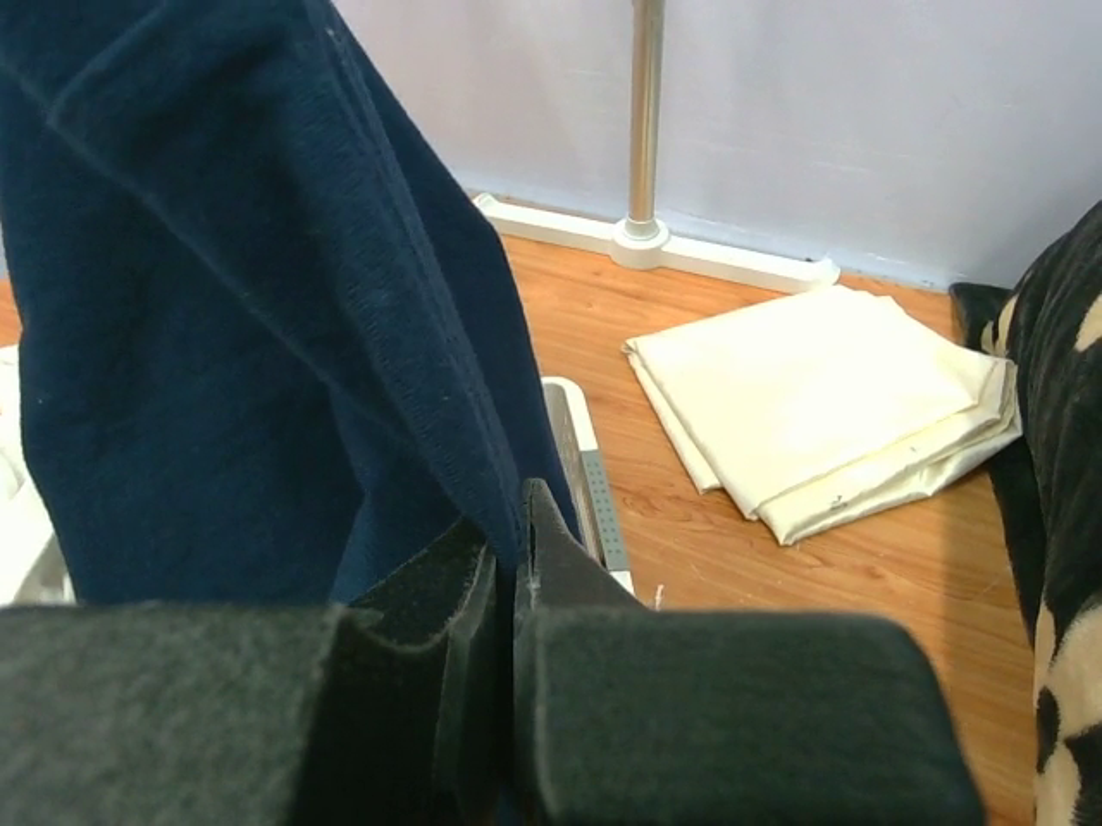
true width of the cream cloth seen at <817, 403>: 23.6 centimetres.
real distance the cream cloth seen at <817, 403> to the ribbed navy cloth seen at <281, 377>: 40.8 centimetres.
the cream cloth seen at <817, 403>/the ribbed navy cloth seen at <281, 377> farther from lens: The cream cloth.
